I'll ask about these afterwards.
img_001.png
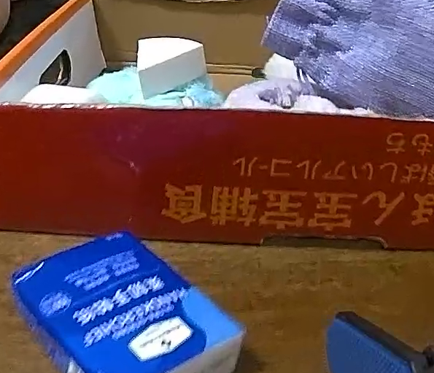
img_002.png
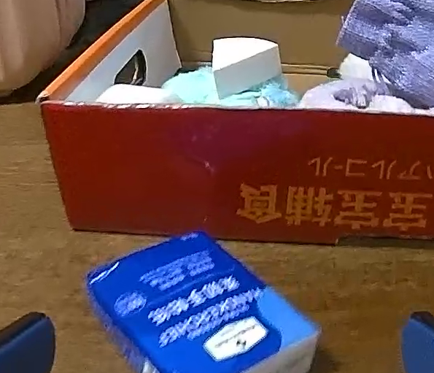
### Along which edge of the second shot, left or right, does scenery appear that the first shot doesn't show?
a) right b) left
b)

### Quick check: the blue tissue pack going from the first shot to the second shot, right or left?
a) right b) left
a)

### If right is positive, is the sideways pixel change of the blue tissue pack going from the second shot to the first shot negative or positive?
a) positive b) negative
b)

